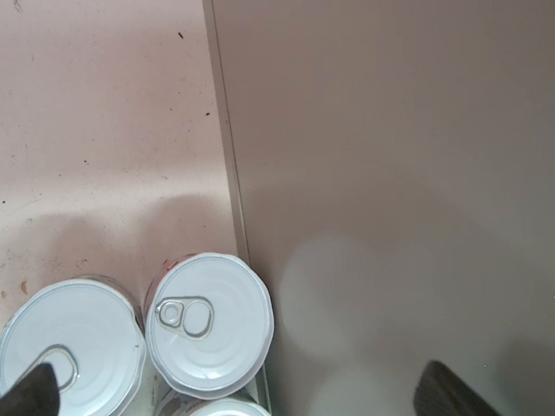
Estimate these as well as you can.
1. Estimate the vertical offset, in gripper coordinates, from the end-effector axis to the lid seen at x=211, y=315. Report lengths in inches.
down by 3
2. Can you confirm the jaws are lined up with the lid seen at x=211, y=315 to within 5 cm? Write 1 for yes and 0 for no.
0
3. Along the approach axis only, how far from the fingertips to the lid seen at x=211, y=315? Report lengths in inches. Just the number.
4
